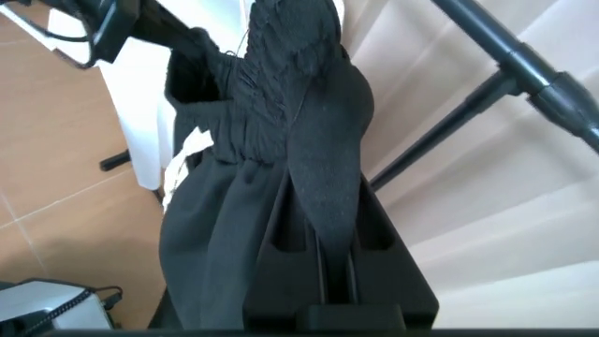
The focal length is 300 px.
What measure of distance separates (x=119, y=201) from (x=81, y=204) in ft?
0.400

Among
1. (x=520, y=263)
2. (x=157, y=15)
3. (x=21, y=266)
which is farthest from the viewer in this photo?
(x=21, y=266)

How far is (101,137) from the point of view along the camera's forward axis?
4.060 ft

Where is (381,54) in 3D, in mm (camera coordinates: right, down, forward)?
(179, -238, 625)

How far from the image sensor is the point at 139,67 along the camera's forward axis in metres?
0.657

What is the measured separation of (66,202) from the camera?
3.541 feet

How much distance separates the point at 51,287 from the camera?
0.778 metres

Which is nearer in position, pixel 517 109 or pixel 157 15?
pixel 157 15

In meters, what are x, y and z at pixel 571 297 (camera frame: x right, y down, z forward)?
(0.562, 0.262, 0.601)

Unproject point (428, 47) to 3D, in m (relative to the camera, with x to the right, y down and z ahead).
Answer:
(0.242, -0.222, 0.543)

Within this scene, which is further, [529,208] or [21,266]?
[21,266]

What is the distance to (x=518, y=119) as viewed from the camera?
48.9 cm

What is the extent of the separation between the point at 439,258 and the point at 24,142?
1507 mm

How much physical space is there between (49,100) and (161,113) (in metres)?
0.826

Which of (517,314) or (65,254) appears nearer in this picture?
(517,314)

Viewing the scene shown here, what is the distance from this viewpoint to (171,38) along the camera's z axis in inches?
13.20

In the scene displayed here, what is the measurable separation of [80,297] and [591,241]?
1.144 meters

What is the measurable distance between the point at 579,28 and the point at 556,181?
257 mm

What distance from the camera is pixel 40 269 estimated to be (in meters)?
0.957

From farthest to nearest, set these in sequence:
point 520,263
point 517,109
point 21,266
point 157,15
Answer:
point 21,266 > point 520,263 > point 517,109 > point 157,15

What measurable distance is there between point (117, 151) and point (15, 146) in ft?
1.098

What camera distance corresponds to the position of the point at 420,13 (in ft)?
1.688

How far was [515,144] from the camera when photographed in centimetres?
52.2
